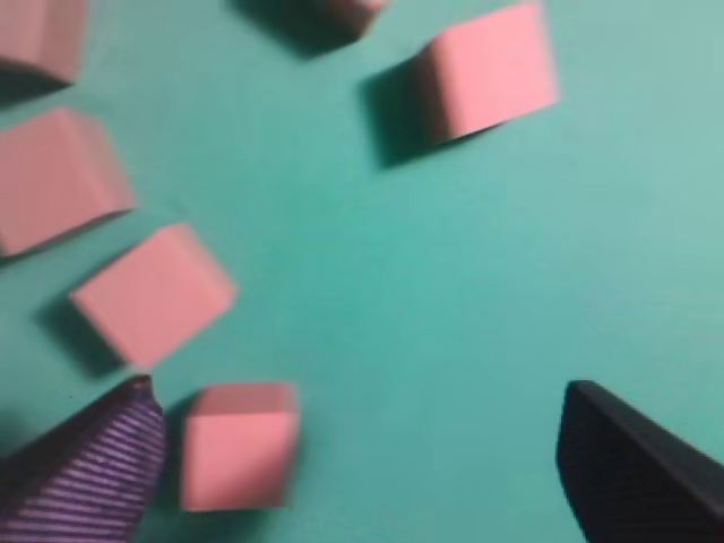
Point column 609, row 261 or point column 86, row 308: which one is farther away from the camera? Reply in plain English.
Point column 609, row 261, I'd say.
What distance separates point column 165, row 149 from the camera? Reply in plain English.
That's 180 millimetres.
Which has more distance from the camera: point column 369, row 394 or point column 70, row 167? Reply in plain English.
Probably point column 369, row 394.
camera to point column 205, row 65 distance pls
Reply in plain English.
Point column 205, row 65 sits about 178 millimetres away.
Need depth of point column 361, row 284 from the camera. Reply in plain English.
Close to 194 millimetres.
